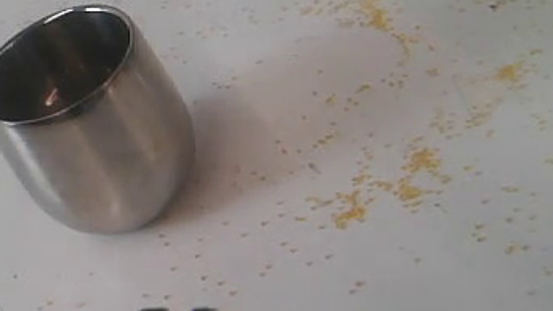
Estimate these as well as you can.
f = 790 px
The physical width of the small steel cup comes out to seven centimetres.
